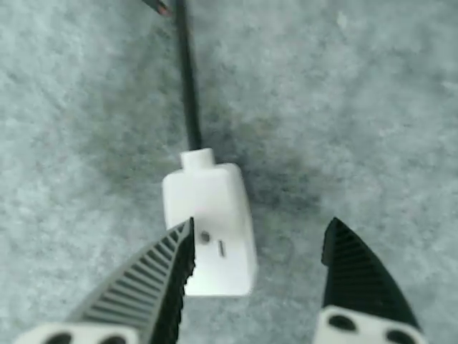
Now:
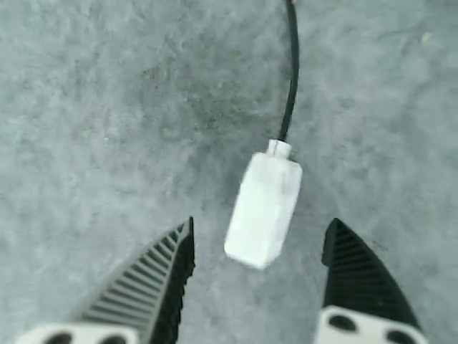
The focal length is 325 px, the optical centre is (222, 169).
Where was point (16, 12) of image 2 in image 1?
out of view
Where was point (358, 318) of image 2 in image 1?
on the gripper
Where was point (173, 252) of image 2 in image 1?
on the gripper
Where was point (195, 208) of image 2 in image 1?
hidden
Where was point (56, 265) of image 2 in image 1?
out of view
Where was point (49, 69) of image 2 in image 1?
out of view
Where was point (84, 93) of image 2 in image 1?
out of view
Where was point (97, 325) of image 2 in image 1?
on the gripper
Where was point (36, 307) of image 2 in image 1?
out of view
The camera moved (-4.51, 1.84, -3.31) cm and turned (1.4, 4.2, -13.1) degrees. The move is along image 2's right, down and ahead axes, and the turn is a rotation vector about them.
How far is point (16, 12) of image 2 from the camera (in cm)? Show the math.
Match in image 1: out of view, so can't triangulate
Depth by eye ~ 14.2 cm
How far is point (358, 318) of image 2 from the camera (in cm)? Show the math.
Match in image 1: it moves with the camera, so can't triangulate
Depth by eye ~ 7.4 cm
